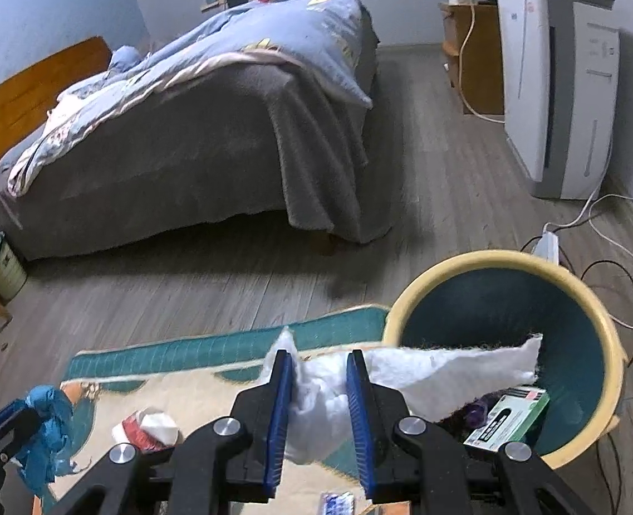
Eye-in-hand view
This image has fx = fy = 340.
Find a green box and give the pixel. It may not be in the frame, in which case answer 'none'. (508, 417)
Need depth of the spot at (445, 263) from the camera. Looking through the camera, the spot at (445, 263) is about 374 mm away.
Where in the image do you see the white appliance, and how far from the camera (in millimeters)? It may not be in the frame, in which case answer 'none'. (564, 100), 601 mm
At which pixel can you see a yellow-rimmed teal bin, and how far away, in millimeters? It may not be in the frame, in which case answer 'none'. (603, 328), 258 mm
Locate a white tissue with one point. It may not be in the frame, in which case answer 'none'. (441, 370)
